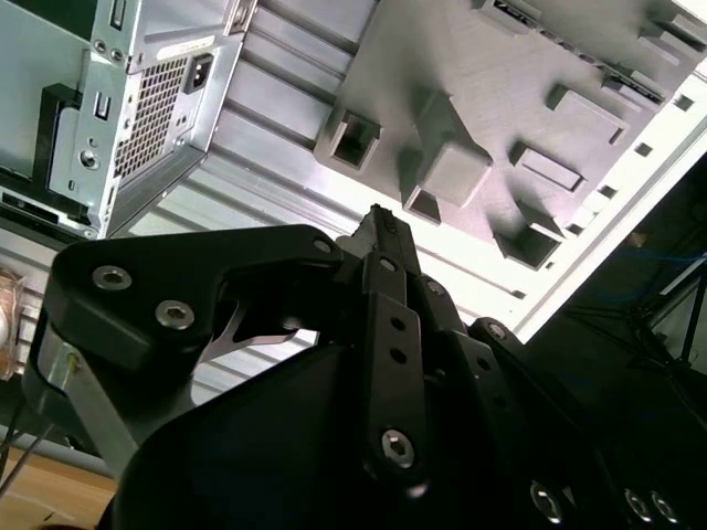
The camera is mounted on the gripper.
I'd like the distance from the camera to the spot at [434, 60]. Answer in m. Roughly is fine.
0.31 metres

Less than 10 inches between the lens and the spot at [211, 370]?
nope

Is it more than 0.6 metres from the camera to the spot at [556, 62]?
nope

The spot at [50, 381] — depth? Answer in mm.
83 millimetres

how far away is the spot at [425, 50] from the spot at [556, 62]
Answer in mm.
93 millimetres

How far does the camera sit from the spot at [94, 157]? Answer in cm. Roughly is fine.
19 centimetres

